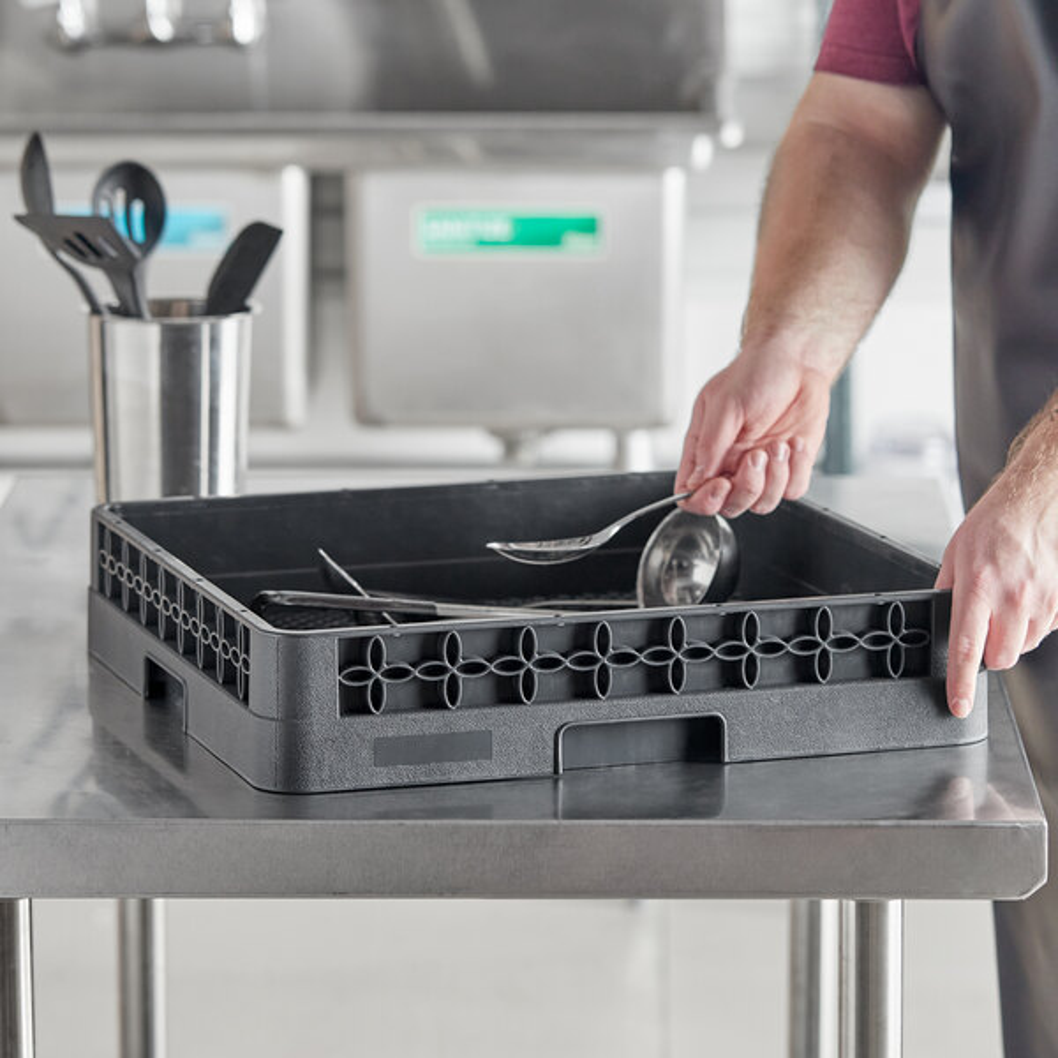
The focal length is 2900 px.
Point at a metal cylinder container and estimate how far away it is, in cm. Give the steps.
Pixel: (170, 402)
Edge pixels: (161, 496), (180, 300)
Size in the image = √((180 − 161)² + (496 − 300)²) = 197 px
True size ≈ 16.4 cm
Distance from the camera = focal length × true size / size in the image = 2900 × 16.4 / 197 = 241.4 cm
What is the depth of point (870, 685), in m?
1.957
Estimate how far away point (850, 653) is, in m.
1.957
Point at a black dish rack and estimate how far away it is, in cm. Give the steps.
Pixel: (512, 672)
Edge pixels: (89, 623), (984, 686)
Size in the image = √((984 − 89)² + (686 − 623)²) = 897 px
True size ≈ 60.4 cm
Distance from the camera = focal length × true size / size in the image = 2900 × 60.4 / 897 = 195.3 cm
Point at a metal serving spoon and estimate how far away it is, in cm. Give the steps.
Pixel: (573, 542)
Edge pixels: (505, 558), (690, 494)
Size in the image = √((690 − 505)² + (558 − 494)²) = 196 px
True size ≈ 14.7 cm
Distance from the camera = focal length × true size / size in the image = 2900 × 14.7 / 196 = 217.5 cm
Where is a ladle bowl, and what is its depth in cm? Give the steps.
Pixel: (688, 561)
Edge pixels: (637, 595), (734, 533)
Size in the image = √((734 − 637)² + (595 − 533)²) = 115 px
True size ≈ 8.6 cm
Distance from the camera = focal length × true size / size in the image = 2900 × 8.6 / 115 = 216.9 cm
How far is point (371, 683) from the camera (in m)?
1.870
